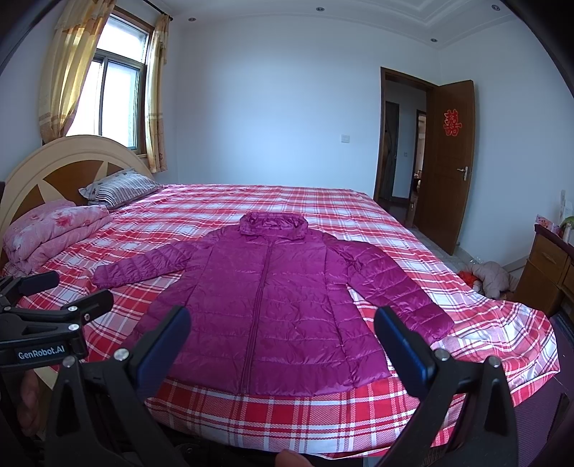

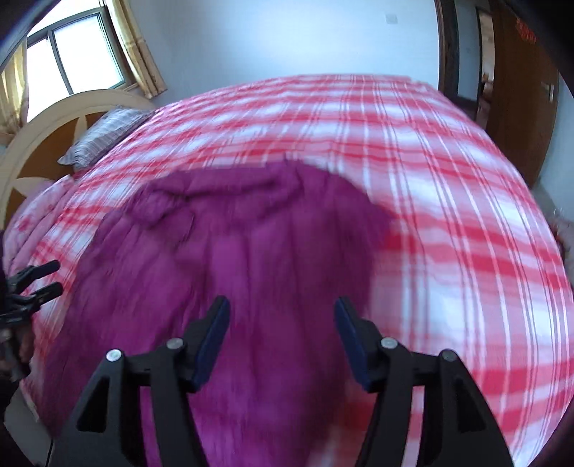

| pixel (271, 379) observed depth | 14cm |
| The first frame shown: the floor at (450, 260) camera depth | 181cm |
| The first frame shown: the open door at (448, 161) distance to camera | 181cm |
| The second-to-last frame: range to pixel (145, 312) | 37cm |
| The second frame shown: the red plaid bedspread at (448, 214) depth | 21cm |
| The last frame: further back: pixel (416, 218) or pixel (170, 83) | pixel (170, 83) |
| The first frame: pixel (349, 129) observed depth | 214cm |
